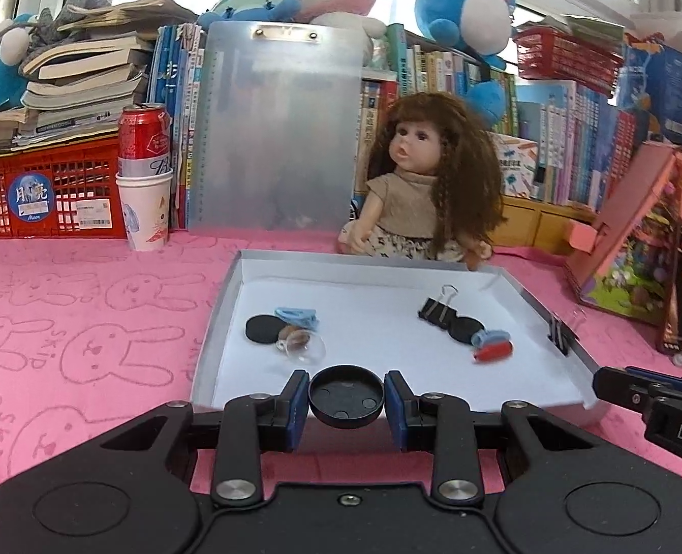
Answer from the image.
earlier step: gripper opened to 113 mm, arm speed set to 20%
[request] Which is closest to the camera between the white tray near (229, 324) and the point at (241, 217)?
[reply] white tray near (229, 324)
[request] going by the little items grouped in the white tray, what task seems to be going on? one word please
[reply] sorting
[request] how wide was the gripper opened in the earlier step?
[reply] it was opened to 113 mm.
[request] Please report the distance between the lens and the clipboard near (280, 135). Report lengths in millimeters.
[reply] 490
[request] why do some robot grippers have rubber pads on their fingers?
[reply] rubber adds friction, so the gripper can hold things without squeezing too hard.
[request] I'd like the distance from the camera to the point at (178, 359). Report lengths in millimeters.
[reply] 265
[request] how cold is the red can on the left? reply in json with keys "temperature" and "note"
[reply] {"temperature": null, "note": "can't tell from a photo"}
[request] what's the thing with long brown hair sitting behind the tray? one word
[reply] doll
